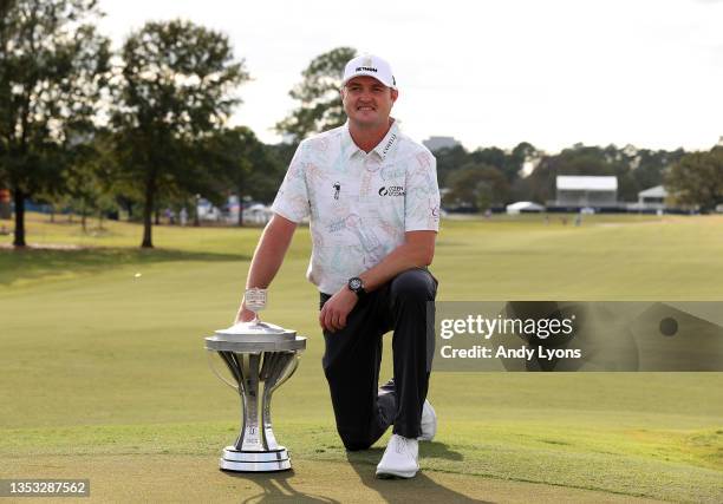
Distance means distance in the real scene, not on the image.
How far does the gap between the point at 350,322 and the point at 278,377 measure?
0.57 m

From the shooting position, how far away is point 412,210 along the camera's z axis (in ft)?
20.8

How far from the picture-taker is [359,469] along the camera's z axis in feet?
20.1

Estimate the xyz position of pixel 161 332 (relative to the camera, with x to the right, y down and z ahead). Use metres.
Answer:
(-3.28, 1.32, 20.72)

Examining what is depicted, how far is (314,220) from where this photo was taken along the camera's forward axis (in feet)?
21.5

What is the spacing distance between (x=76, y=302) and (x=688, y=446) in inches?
945

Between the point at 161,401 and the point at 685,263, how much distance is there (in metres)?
40.0

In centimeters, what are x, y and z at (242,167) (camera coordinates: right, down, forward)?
(-663, -475, 7050)

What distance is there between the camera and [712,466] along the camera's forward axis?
7645 millimetres

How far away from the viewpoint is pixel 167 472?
229 inches

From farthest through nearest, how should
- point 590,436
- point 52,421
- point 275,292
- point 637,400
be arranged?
point 275,292 > point 637,400 > point 52,421 > point 590,436

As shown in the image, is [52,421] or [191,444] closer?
[191,444]

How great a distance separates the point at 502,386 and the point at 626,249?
49095 mm

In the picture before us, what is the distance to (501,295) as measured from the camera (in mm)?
34875

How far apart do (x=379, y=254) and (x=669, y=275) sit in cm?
3849

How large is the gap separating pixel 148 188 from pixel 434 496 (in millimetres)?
64416

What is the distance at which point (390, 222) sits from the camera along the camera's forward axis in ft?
21.0

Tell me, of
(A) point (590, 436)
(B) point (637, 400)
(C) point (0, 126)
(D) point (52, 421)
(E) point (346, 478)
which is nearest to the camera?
(E) point (346, 478)

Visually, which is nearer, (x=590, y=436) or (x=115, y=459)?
(x=115, y=459)

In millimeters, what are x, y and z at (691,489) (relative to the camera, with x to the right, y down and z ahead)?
(1513, 1088, 5789)

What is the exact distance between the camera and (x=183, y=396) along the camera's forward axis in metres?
13.2

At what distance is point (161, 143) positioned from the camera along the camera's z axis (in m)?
66.6

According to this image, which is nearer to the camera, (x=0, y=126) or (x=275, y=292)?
(x=275, y=292)
